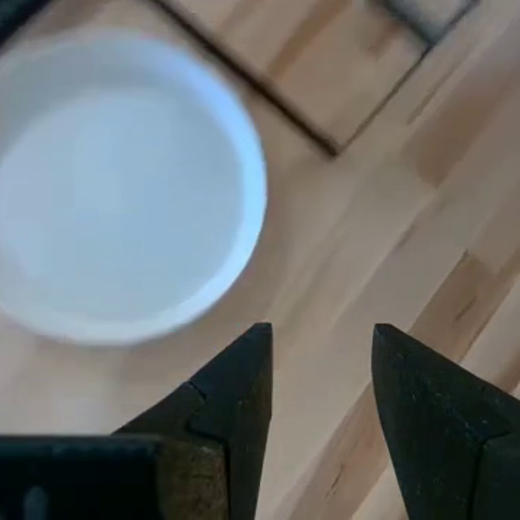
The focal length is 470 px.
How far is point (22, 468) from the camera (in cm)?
3.5
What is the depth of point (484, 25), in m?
0.356
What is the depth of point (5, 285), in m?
0.278
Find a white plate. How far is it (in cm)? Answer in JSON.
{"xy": [103, 181], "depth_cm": 29.7}
